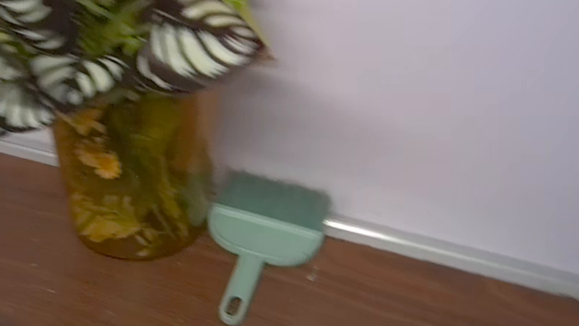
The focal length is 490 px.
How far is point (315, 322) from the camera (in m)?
0.451
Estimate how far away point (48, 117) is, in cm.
28.8
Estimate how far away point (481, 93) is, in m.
0.427
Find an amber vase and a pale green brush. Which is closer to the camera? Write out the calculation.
Amber vase: pixel (132, 146), depth ~ 39.8 cm
Pale green brush: pixel (269, 217), depth ~ 52.2 cm
Compare the depths: 39.8 < 52.2
Answer: amber vase
